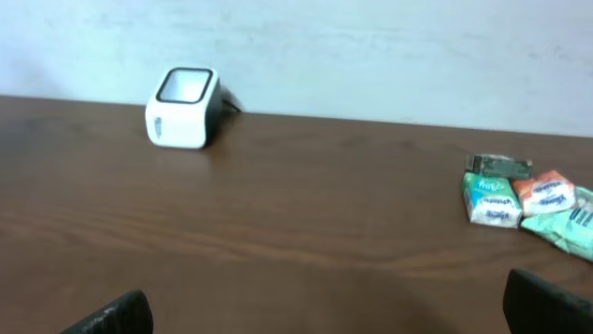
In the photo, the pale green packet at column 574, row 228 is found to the right of the gripper.
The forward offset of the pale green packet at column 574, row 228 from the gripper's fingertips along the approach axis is 0.241 m.
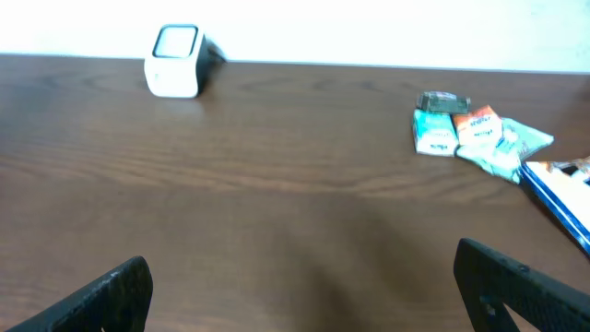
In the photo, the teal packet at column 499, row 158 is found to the right of the gripper.
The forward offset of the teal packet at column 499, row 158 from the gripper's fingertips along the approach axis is 0.290 m.
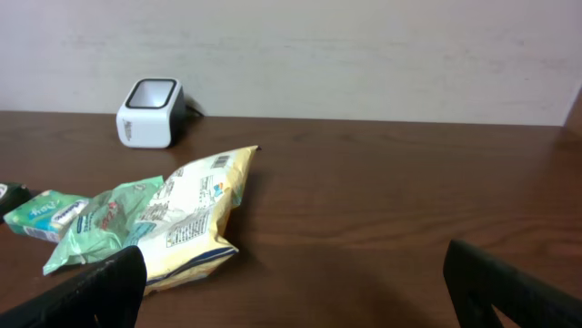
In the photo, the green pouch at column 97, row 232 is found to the left of the gripper.
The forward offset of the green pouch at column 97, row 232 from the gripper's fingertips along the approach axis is 0.151 m.
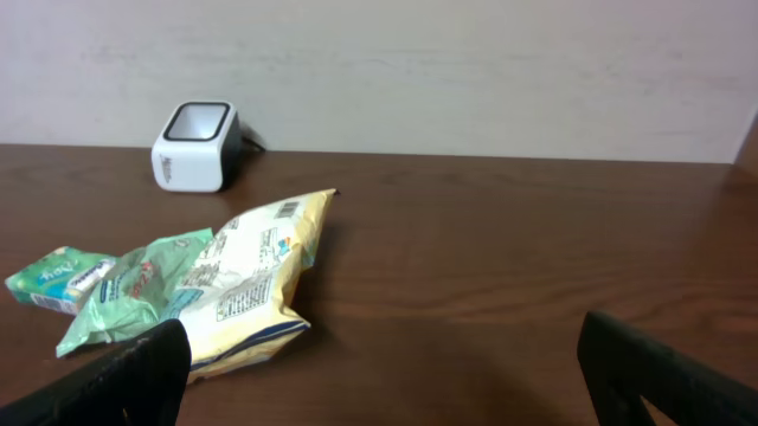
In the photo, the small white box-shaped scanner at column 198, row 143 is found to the left of the gripper.
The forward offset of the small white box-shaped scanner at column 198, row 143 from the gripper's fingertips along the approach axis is 0.389 m.
